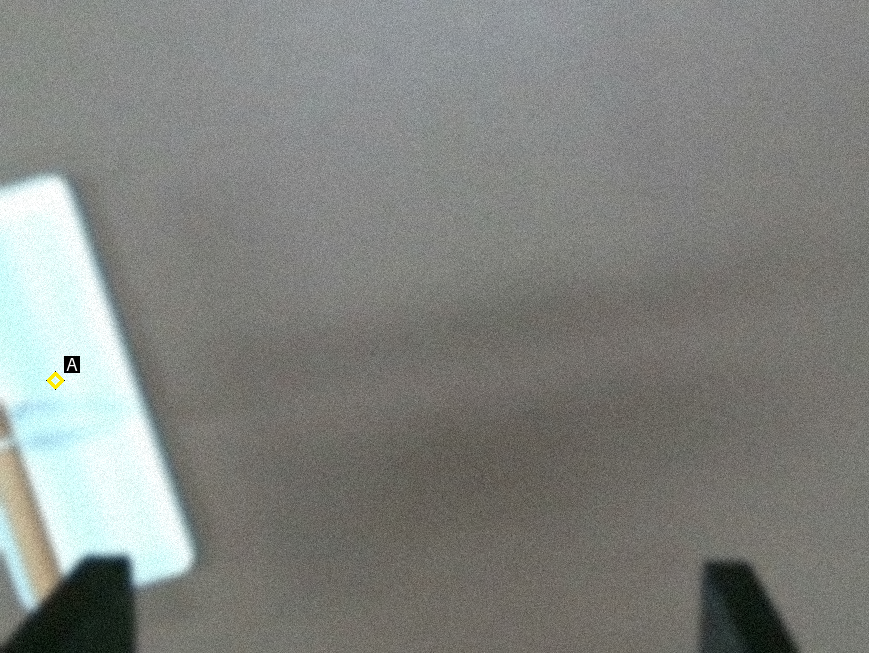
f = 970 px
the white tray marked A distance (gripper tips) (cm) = 43.5
